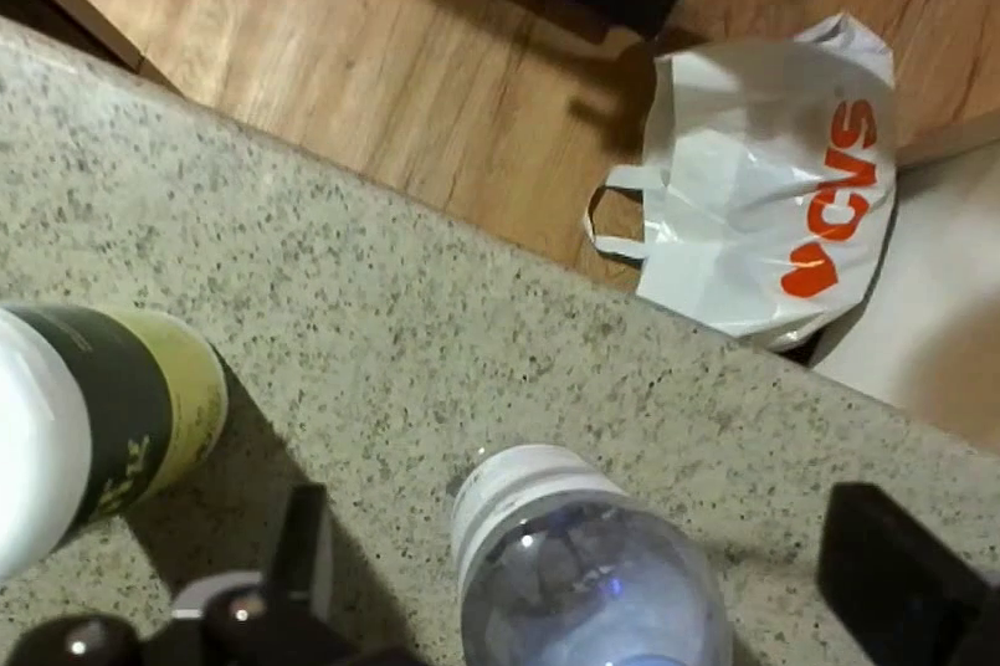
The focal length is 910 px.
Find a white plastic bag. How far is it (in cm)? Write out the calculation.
Location: (762, 179)
Opposite edges: (650, 111), (887, 222)
Size in pixels = sqrt((887 - 650)^2 + (222 - 111)^2) = 262 px
Real size: about 30.1 cm
Depth = focal length * real size / size in pixels = 910 * 30.1 / 262 = 104.5 cm
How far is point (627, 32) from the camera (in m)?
1.24
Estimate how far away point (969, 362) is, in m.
0.85
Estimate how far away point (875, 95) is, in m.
1.01
